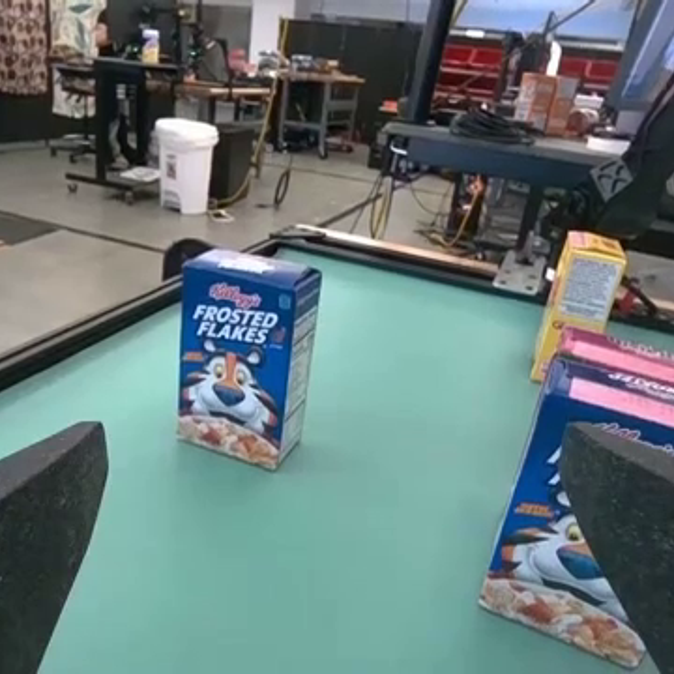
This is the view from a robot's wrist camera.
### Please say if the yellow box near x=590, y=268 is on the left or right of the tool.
Right.

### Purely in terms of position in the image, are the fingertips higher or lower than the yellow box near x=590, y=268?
Lower.

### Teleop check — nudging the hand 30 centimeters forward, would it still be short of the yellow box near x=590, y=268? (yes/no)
Yes.

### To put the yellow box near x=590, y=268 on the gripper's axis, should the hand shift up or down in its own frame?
Down.

